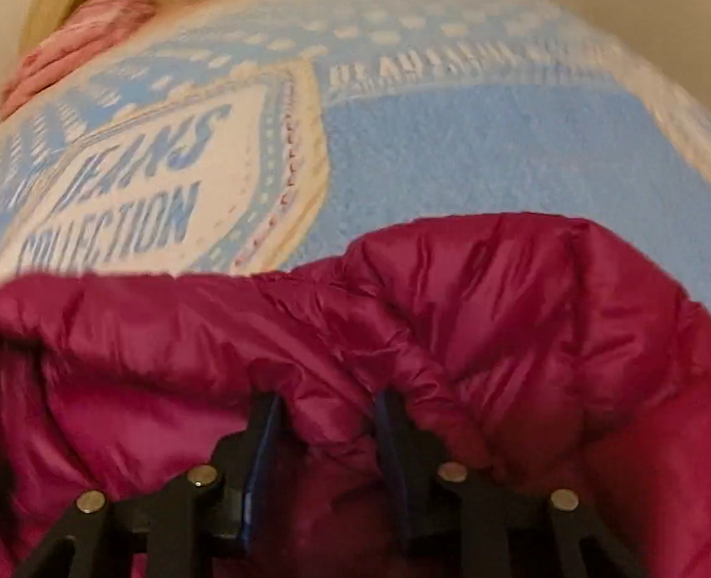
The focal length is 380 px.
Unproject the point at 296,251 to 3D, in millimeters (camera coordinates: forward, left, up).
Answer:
(174, 27, 17)

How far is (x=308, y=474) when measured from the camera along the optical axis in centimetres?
9.7

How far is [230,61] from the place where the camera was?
0.348m

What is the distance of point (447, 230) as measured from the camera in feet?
0.397

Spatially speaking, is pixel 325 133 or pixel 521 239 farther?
pixel 325 133

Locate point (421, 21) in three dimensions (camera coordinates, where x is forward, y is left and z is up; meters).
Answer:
(0.344, -0.079, 0.299)

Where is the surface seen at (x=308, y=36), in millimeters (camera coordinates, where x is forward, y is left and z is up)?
(357, 47, 285)

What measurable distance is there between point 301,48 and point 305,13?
0.162m

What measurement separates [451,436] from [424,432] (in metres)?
0.013

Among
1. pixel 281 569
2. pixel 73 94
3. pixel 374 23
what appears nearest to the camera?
pixel 281 569

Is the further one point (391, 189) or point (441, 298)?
point (391, 189)

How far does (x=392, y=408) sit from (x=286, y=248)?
0.102 m

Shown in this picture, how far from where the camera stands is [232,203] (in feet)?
0.662

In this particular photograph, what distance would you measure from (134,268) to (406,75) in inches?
9.28

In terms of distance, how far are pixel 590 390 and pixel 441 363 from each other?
0.157 feet

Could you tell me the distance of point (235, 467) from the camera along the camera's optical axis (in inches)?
2.95

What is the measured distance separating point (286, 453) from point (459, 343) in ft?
0.200

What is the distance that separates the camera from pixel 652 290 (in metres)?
0.098

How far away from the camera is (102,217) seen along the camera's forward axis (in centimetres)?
22.1

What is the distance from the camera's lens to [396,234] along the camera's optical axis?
125mm

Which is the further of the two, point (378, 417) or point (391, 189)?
point (391, 189)

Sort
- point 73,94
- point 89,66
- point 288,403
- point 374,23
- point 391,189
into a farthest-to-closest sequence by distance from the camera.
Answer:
point 89,66 > point 73,94 > point 374,23 > point 391,189 > point 288,403

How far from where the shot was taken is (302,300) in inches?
4.80
